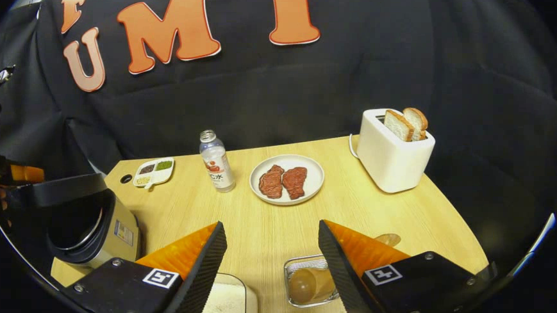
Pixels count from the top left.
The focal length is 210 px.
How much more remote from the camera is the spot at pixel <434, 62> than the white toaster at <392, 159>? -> 147 mm
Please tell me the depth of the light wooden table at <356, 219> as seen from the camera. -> 411 mm
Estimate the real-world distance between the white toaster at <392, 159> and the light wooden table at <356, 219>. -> 165 mm
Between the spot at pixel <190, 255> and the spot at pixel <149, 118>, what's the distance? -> 754 mm
